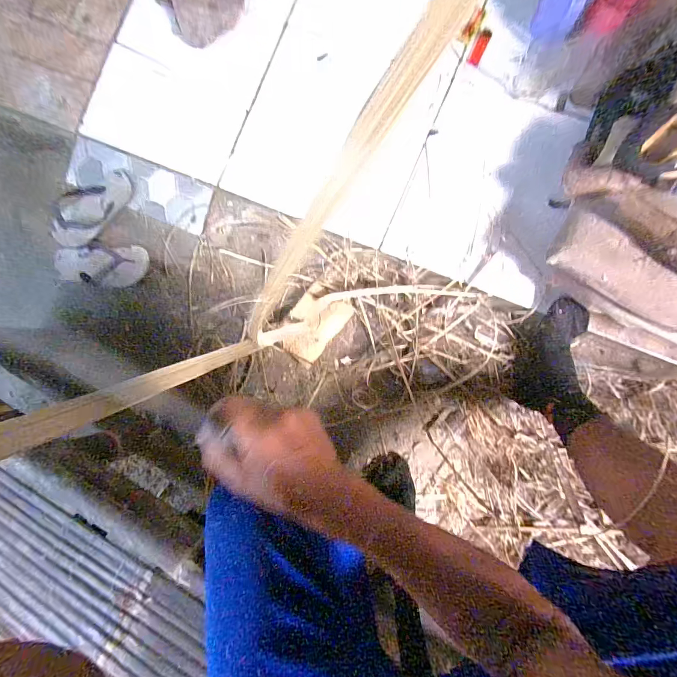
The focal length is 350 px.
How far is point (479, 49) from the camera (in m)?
0.73
